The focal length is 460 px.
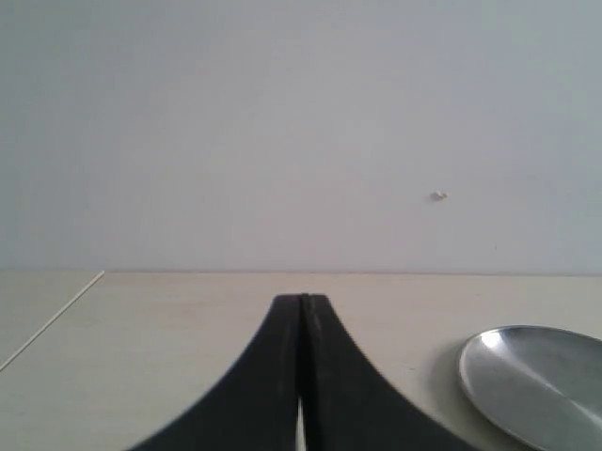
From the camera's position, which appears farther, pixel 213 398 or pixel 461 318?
pixel 461 318

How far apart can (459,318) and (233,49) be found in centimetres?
43.0

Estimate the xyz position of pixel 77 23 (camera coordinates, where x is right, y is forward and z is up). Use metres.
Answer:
(-0.268, 0.565, 0.219)

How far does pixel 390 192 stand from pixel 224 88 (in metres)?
0.26

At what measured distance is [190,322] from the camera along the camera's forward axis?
56.6 cm

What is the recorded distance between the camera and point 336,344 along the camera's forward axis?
0.295 ft

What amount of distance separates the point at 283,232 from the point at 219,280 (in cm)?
11.7

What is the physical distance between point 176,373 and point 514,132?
497 mm

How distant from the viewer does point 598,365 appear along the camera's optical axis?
1.520ft

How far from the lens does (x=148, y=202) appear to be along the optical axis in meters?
0.65

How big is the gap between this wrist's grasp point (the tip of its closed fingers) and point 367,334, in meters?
0.44

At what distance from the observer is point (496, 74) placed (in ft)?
1.88

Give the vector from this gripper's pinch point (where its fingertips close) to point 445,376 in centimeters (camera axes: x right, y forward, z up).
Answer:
(14.4, 34.8, -14.1)

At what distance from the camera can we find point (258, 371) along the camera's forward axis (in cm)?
8.0

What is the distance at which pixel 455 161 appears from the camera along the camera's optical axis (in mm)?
616

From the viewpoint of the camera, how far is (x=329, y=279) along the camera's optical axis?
672 mm

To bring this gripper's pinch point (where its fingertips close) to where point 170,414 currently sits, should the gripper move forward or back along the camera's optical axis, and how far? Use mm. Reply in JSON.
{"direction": "forward", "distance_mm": 300}

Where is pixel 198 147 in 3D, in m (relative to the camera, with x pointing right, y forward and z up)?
(-0.135, 0.619, 0.077)

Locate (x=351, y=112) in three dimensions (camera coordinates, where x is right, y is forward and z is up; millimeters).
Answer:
(67, 595, 118)

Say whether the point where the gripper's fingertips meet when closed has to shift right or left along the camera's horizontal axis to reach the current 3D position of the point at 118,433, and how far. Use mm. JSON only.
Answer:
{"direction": "left", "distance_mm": 156}

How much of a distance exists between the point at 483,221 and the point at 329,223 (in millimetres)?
213

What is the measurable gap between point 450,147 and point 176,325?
16.27 inches

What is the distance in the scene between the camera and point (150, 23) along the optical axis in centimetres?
56.2

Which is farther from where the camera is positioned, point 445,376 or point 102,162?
point 102,162

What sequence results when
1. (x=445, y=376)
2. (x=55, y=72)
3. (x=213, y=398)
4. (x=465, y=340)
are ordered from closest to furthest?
(x=213, y=398), (x=445, y=376), (x=465, y=340), (x=55, y=72)

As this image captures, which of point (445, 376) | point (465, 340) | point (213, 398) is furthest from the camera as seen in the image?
point (465, 340)
